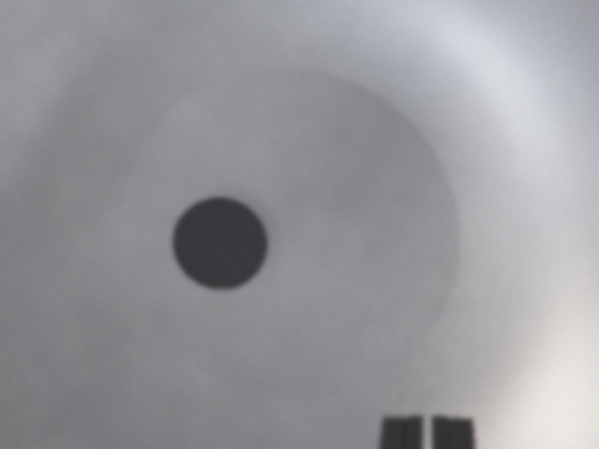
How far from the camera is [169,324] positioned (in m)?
0.18

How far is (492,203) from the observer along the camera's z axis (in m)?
0.16

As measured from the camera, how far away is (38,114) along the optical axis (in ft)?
0.54

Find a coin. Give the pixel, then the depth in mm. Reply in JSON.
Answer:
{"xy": [219, 242], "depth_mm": 169}

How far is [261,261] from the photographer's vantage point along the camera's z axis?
169 mm

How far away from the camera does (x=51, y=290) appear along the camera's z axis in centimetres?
17.7

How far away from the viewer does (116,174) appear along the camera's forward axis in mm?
171

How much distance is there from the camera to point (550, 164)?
0.15 meters

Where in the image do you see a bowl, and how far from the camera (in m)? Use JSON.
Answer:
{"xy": [319, 56], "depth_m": 0.157}
